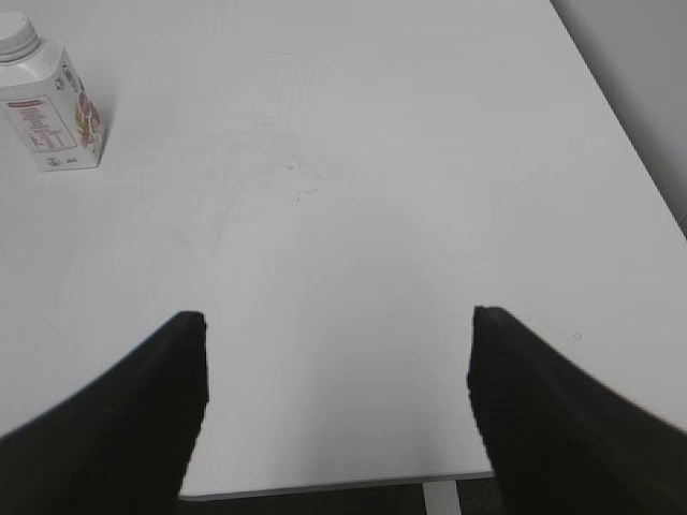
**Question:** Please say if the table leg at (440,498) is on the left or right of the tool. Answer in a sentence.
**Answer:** Horizontally, the table leg at (440,498) is offset from the gripper to the right.

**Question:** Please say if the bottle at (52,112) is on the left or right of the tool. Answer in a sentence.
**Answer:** Horizontally, the bottle at (52,112) is offset from the gripper to the left.

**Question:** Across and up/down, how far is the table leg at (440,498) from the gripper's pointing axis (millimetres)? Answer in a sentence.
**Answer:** The gripper should go 63 millimetres to the right and 208 millimetres down.

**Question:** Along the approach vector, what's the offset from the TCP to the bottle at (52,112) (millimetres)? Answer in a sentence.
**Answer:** Along the gripper's pointing direction, the bottle at (52,112) lies ahead of the fingertips by 323 millimetres.

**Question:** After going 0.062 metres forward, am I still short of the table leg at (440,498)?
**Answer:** yep

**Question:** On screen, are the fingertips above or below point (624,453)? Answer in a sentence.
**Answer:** In the photo, the fingertips are above point (624,453).

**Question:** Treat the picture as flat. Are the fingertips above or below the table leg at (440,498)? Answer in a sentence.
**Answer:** In the picture, the fingertips are above the table leg at (440,498).

